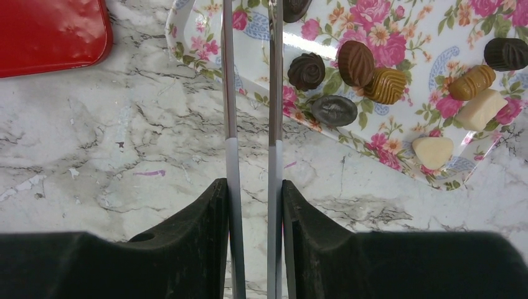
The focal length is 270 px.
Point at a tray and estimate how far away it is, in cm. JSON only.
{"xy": [426, 37], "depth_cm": 21.9}
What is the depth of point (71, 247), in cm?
3.3
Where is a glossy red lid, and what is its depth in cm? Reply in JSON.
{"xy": [55, 32], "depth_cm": 18.3}
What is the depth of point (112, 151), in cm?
22.0
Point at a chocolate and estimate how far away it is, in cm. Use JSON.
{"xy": [307, 66], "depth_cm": 19.8}
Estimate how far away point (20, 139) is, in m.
0.207
